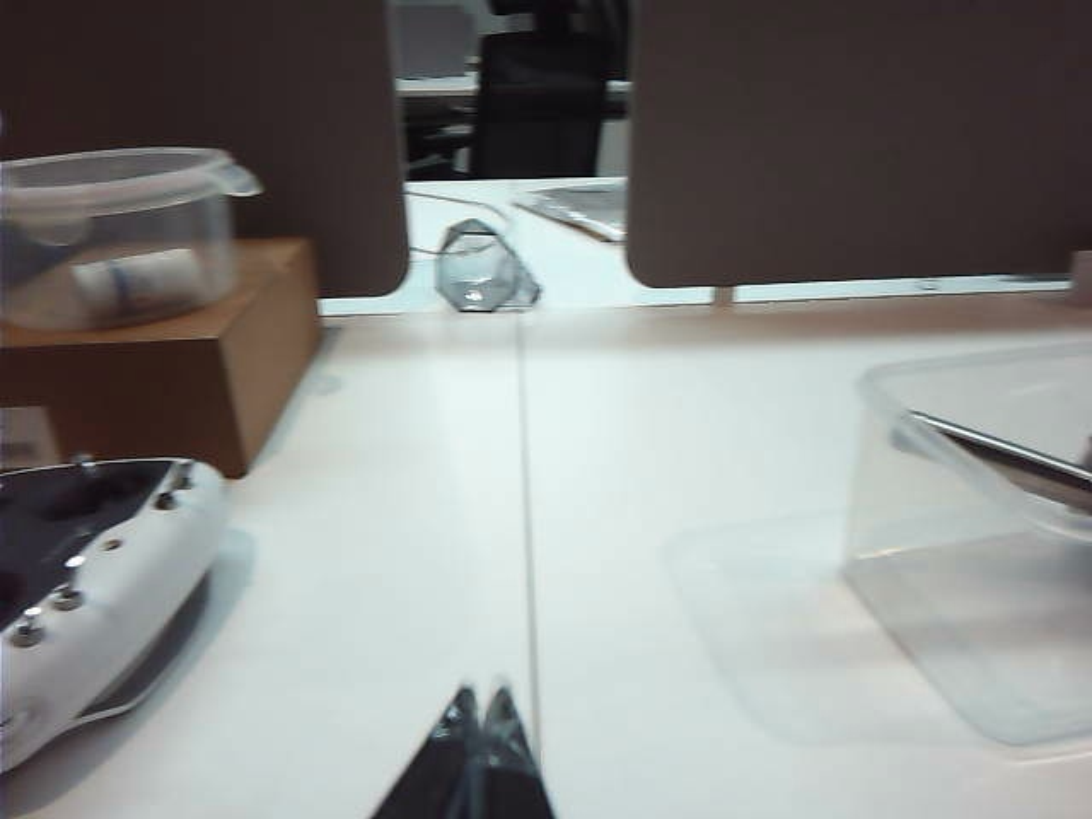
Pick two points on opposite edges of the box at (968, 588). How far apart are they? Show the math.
Real size ≈ 16.0 cm
Edge pixels: (968, 357), (968, 720)
Size in the image = 720 - 357 = 363 px
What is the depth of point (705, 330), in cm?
69.4
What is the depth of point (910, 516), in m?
0.335
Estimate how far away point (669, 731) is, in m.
0.302
